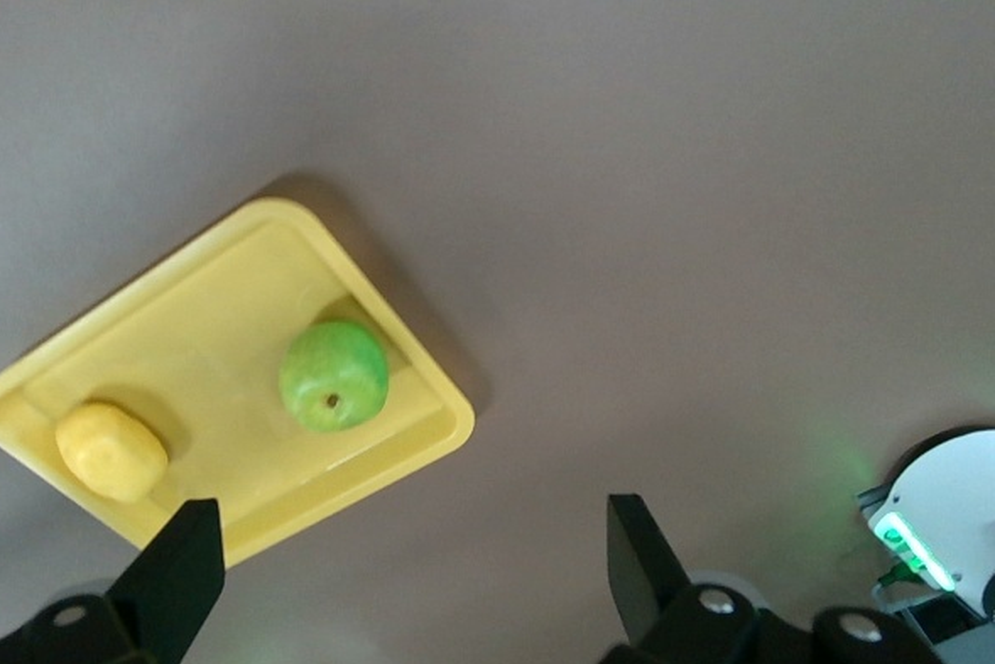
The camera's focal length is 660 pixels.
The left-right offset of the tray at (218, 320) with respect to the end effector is 0.17 m to the left.
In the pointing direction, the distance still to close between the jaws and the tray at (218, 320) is 0.35 m.
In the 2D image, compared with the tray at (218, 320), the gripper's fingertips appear lower.
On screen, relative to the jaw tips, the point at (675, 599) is lower.
